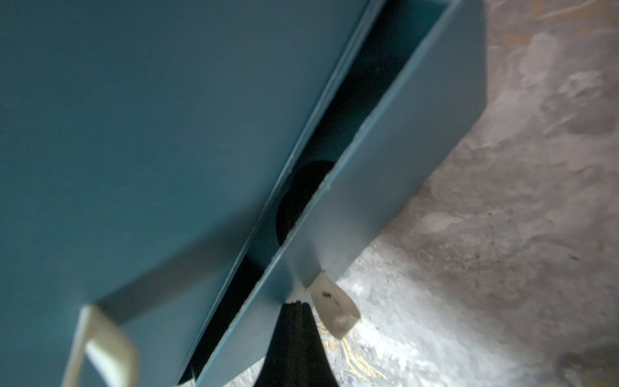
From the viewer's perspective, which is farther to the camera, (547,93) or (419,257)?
(419,257)

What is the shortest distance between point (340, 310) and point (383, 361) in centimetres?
5.7

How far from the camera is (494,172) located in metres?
0.088

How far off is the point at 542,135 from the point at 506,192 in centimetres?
2.2

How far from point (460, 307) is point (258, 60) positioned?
0.391 feet

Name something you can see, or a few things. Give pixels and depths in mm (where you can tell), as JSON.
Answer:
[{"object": "white handle", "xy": [334, 311], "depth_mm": 90}, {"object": "black earphone case", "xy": [299, 197]}]

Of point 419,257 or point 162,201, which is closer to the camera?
point 162,201

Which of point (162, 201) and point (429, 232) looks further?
point (429, 232)

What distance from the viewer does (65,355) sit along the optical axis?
0.162ft

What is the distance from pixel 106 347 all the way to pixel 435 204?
0.121 m

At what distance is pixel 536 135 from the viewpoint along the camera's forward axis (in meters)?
0.080

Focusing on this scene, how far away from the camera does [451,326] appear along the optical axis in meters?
0.097

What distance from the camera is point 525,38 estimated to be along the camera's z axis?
82 millimetres

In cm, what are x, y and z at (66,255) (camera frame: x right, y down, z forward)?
(-4.0, 1.0, 3.7)

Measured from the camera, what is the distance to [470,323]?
9.2 centimetres

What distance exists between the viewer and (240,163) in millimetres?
45

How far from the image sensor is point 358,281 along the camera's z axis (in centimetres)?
12.7

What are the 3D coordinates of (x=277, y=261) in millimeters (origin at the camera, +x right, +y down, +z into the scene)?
(-6, 21, 68)
